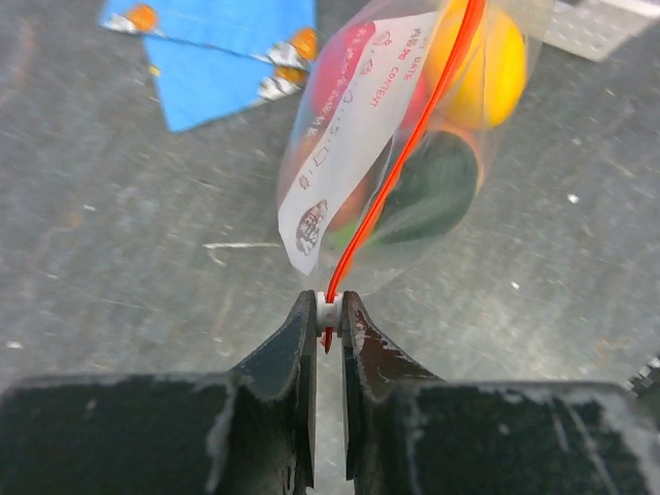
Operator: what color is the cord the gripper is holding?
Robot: The cord is bright orange-red.
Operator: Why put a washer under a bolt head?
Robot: It spreads the clamping load and protects the surface underneath.
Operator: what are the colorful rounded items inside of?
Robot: a see-through bag
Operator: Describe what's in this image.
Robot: A black two-finger gripper holds the orange-red drawstring of a see-through bag of colorful rounded items above a speckled gray surface, with a blue patterned cloth or packet nearby.
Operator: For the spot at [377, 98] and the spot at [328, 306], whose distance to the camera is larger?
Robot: the spot at [377, 98]
